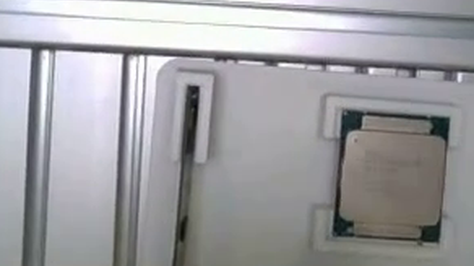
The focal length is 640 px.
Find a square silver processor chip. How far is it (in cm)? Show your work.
Position in the image: (392, 179)
Endpoints: (387, 236), (396, 131)
Apparent size = √((396 − 387)² + (236 − 131)²) = 105 px
Physical size ≈ 4.3 cm
Depth = focal length × physical size ÷ apparent size = 640 × 4.3 ÷ 105 = 26.2 cm
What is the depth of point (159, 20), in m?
0.280
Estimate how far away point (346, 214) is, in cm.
26.0
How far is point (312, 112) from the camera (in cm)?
27.3
